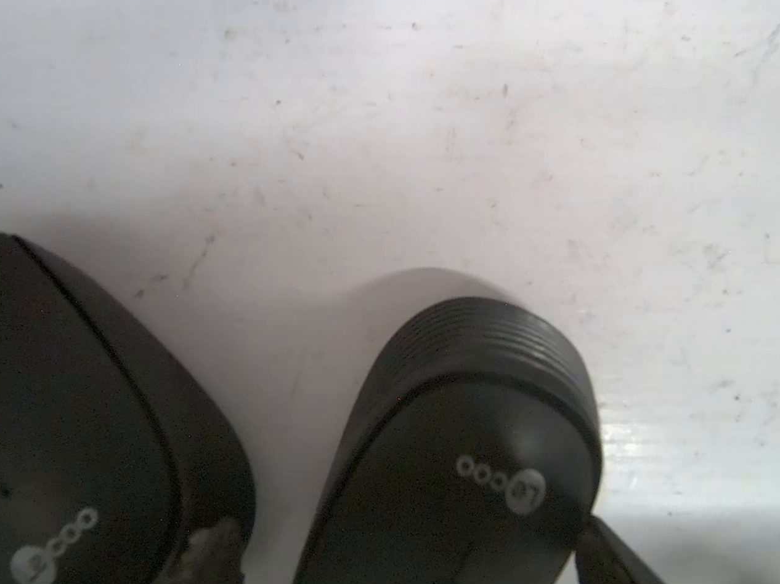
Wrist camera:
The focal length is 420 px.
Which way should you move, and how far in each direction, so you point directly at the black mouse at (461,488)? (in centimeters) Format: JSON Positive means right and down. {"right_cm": 1.2, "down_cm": -1.7}
